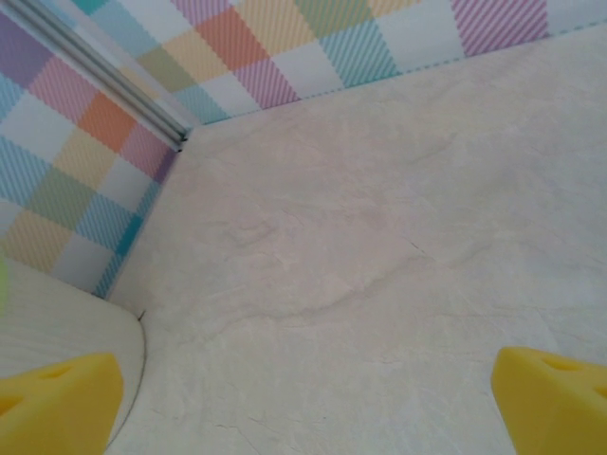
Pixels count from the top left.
what depth is the point at (157, 355) at
49.5 cm
What distance is the point at (193, 186) from the camera at?
65.9 cm
From the camera's viewpoint, is the point at (229, 343) closer in than the point at (220, 15)?
yes
Let me know the depth of the point at (266, 140).
60.3 cm
Which is nearest the camera out of the point at (380, 55) and the point at (187, 63)?
the point at (380, 55)
